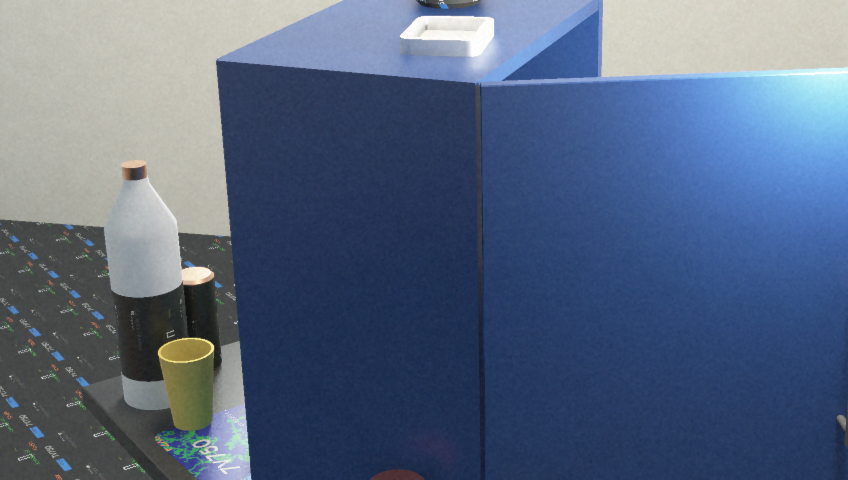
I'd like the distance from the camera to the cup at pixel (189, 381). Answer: The camera is separated from the cup at pixel (189, 381) by 1.7 metres.
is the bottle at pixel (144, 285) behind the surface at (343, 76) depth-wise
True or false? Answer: true
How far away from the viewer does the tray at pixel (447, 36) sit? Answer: As far as I can tell, the tray at pixel (447, 36) is 1.3 metres from the camera.
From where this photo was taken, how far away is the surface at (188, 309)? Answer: The distance from the camera to the surface at (188, 309) is 1.8 metres.
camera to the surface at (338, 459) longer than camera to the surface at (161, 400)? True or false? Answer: false
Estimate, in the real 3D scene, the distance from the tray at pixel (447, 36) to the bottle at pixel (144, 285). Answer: The 3D distance between the tray at pixel (447, 36) and the bottle at pixel (144, 285) comes to 0.6 metres.
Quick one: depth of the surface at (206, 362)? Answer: The camera sees the surface at (206, 362) at a depth of 1.7 metres.
